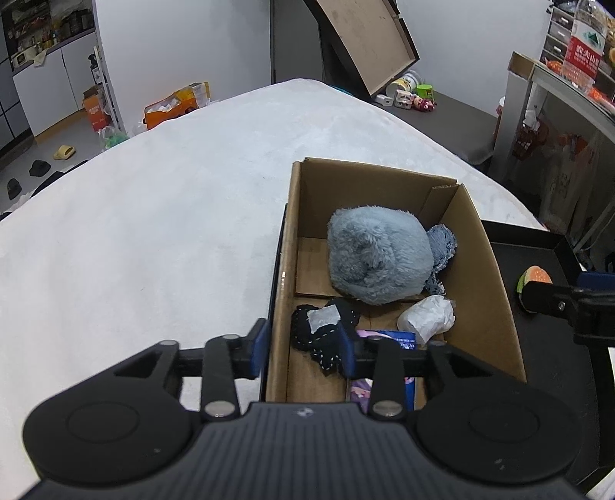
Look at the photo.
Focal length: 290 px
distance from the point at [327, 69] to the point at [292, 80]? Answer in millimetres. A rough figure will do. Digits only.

95

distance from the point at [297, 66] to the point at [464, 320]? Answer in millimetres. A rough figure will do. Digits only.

1527

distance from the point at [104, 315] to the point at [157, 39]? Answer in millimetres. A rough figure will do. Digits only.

1361

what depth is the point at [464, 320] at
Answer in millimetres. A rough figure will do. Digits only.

206

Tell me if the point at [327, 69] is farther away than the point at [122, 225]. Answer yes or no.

yes

